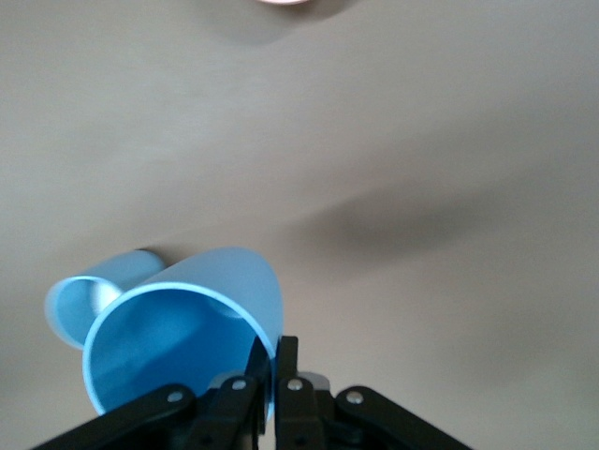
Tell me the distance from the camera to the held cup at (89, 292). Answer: 387 millimeters
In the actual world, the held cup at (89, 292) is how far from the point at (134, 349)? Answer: 275 millimeters
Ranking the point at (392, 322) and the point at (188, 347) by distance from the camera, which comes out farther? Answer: The point at (392, 322)
